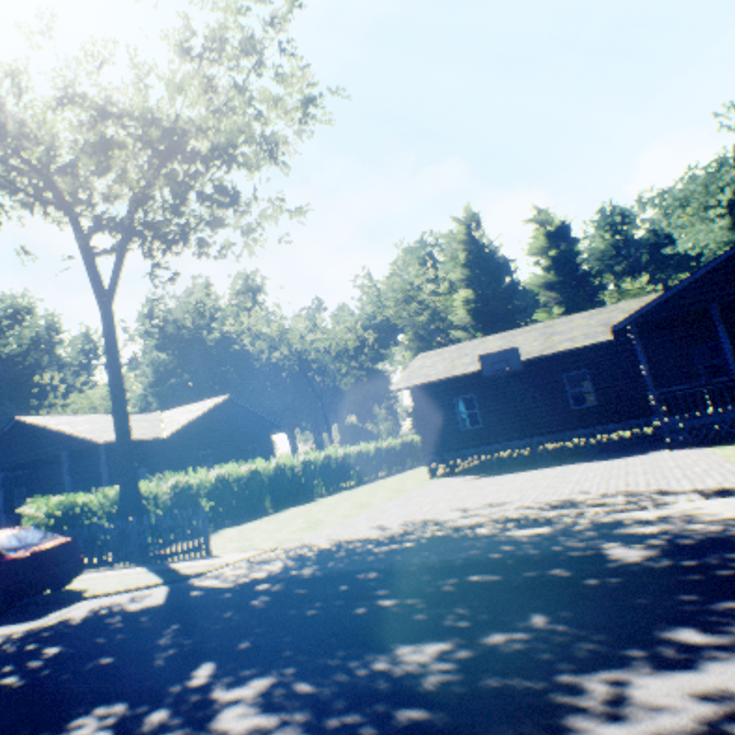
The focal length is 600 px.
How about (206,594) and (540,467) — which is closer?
(206,594)

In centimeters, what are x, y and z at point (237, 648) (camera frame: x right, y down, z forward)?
(-152, 318, 692)

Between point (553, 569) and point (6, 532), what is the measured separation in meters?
11.5

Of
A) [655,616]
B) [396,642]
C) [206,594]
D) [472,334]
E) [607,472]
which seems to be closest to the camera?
[655,616]

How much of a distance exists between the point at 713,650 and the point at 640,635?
1.99 ft

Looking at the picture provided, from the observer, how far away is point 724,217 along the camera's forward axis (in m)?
40.5

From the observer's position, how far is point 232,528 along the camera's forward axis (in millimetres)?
22337

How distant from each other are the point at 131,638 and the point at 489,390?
22.8 meters

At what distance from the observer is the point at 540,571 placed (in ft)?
26.5

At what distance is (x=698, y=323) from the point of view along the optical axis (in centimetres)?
2599

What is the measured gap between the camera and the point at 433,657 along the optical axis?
18.6 feet

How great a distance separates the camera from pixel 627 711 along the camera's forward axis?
13.7 feet

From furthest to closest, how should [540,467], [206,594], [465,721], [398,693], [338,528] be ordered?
1. [540,467]
2. [338,528]
3. [206,594]
4. [398,693]
5. [465,721]

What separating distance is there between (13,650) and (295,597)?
426 cm

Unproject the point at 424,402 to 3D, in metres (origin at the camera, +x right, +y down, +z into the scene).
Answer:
(2.62, 1.63, 30.10)

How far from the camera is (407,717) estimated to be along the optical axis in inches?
180

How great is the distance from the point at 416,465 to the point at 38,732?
44.0 meters

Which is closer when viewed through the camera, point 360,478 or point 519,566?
point 519,566

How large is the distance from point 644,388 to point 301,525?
16050mm

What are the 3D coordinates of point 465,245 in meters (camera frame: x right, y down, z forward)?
(10.11, -13.21, 64.63)

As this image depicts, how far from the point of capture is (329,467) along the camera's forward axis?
3569 cm

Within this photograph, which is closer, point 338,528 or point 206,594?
point 206,594

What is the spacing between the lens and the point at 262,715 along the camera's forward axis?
4.98 m
